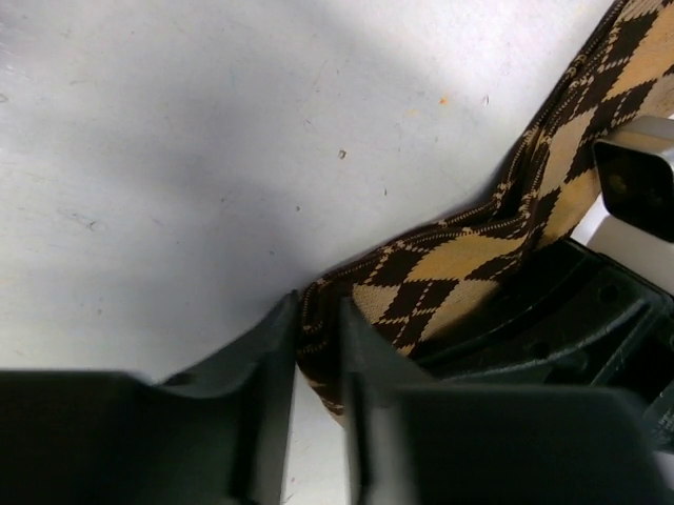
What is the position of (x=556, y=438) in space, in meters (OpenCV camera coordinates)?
(0.017, 0.014, 0.031)

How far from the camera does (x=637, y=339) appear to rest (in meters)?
0.15

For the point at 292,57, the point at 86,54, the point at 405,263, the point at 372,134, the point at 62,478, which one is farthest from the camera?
the point at 405,263

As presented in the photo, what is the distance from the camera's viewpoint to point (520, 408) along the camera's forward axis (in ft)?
0.11

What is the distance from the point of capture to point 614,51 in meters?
0.17

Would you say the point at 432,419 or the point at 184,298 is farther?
the point at 184,298

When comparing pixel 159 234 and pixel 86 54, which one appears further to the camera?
pixel 159 234

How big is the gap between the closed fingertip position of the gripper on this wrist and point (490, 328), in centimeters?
8.2

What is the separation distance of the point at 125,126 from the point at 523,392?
0.10 meters

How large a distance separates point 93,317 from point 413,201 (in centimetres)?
11.7

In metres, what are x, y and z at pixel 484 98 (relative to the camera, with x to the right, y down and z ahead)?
(0.057, -0.060, 0.156)

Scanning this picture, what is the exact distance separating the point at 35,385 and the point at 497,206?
0.568 feet

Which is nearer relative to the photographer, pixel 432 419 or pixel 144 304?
pixel 432 419

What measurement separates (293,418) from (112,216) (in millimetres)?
121

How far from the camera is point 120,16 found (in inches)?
3.59

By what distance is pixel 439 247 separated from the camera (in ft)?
0.54

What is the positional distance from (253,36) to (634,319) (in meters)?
0.16

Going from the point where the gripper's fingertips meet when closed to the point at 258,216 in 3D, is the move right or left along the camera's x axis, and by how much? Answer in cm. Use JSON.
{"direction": "left", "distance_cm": 1.9}

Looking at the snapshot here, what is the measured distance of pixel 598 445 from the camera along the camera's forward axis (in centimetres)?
3.1

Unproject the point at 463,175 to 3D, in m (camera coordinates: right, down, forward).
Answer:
(0.053, -0.033, 0.170)

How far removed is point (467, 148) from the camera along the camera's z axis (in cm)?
16.4

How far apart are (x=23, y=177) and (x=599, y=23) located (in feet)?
0.69

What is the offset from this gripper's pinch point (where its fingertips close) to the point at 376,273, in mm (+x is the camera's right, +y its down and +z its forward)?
(22, -11, 10)

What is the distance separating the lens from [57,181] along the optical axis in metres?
0.10

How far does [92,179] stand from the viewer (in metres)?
0.10

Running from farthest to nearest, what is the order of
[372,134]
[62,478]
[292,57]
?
[372,134] > [292,57] > [62,478]

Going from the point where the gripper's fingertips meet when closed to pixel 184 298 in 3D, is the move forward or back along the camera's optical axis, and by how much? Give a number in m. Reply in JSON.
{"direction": "back", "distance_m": 0.018}
